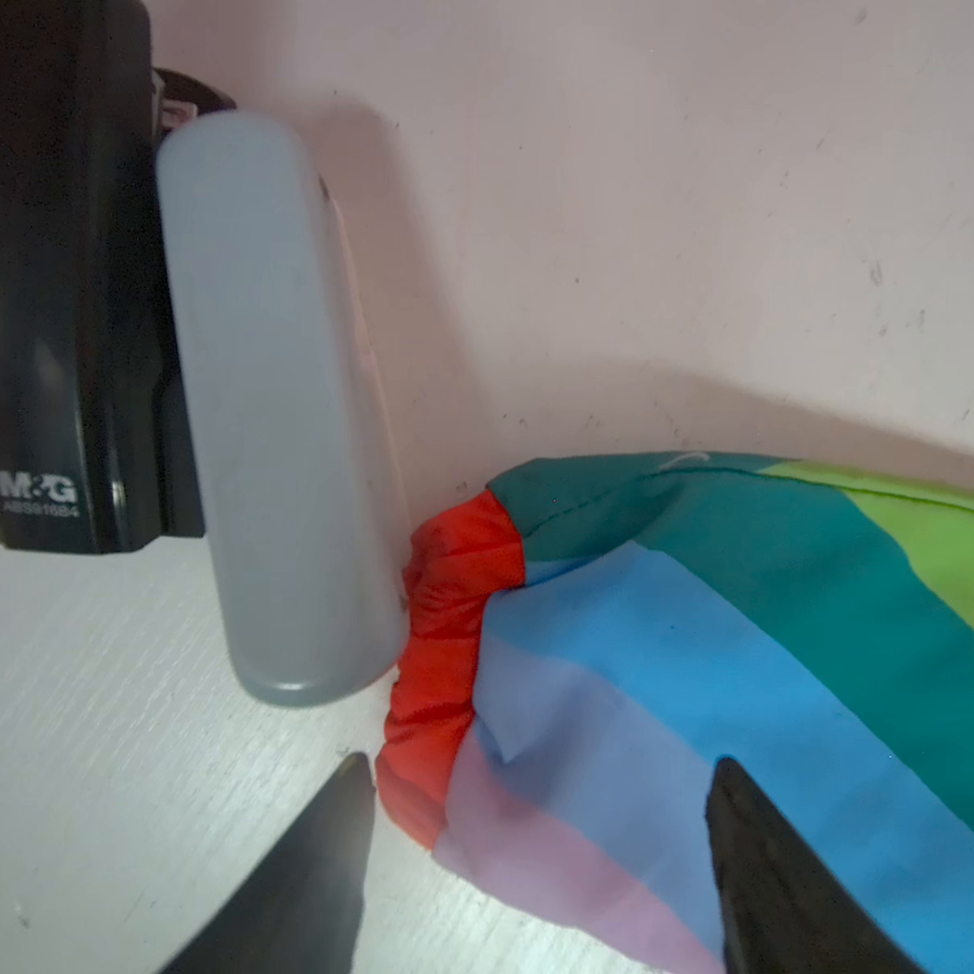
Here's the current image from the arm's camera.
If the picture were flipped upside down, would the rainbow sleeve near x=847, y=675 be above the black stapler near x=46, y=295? yes
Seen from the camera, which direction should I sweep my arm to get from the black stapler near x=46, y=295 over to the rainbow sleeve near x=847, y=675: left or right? right
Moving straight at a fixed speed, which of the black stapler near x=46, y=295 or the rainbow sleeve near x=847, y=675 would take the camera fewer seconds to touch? the black stapler
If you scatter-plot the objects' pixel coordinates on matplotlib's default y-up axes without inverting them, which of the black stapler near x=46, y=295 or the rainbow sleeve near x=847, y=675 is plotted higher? the rainbow sleeve
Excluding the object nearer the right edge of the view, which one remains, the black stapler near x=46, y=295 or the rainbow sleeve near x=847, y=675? the black stapler
